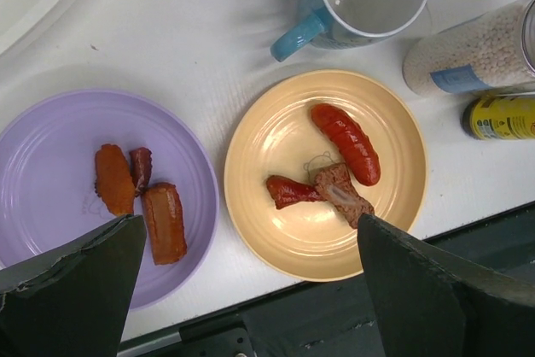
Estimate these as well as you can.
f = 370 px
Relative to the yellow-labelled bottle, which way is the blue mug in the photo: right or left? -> left
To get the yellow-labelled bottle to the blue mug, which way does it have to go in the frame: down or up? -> up
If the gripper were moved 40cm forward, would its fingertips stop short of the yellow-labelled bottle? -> no
